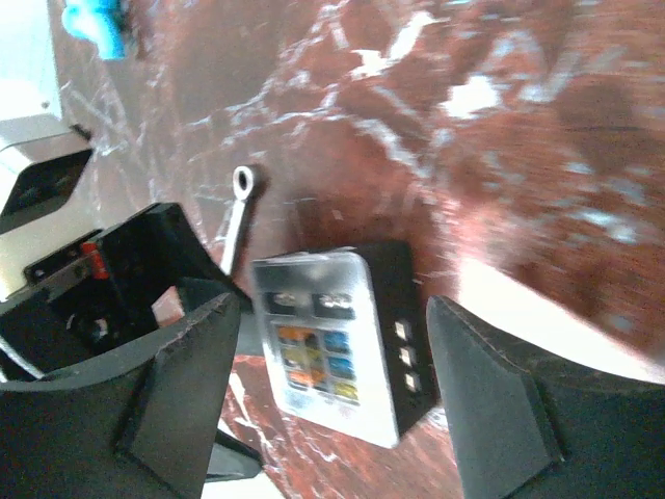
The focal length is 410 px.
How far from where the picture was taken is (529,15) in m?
0.133

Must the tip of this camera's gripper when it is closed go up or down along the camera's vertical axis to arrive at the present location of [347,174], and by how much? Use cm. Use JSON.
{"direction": "up", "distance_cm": 5.7}

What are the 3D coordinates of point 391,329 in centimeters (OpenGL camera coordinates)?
(2.4, -3.2, -17.4)

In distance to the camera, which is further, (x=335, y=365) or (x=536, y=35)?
(x=335, y=365)

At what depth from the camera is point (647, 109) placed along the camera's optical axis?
0.383ft

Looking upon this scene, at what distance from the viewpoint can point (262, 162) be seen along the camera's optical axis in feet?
0.828

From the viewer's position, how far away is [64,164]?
17.3 centimetres

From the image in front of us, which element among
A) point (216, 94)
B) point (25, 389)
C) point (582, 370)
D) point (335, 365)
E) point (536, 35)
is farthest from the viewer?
point (216, 94)

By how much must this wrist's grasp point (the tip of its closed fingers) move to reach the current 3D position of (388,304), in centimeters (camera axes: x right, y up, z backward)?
(2.8, -0.4, -2.4)

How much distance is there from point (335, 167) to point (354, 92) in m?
0.038

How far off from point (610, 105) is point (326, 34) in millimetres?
128

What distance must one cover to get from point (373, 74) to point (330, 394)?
0.489 ft

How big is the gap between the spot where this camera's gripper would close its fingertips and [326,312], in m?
0.037

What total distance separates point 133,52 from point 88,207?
281 mm

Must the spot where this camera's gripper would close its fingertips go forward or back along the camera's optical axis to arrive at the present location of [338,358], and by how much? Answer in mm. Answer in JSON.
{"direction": "forward", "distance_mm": 37}

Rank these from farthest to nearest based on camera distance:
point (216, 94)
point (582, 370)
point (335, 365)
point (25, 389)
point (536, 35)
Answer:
point (216, 94) > point (335, 365) > point (536, 35) > point (582, 370) > point (25, 389)

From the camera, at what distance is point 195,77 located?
0.286m

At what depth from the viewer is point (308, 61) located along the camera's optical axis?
0.207m

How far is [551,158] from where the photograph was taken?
13.8 cm

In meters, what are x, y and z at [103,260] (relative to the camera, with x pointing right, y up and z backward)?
(-0.114, -0.004, -0.199)

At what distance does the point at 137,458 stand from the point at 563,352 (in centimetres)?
14.1

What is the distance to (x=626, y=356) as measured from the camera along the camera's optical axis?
134mm

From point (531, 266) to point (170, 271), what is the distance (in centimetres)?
19.2

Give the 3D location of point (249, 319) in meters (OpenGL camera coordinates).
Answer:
(-0.050, -0.039, -0.241)

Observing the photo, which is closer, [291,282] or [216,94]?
[291,282]

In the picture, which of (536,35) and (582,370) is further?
(536,35)

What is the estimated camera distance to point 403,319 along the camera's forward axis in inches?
7.09
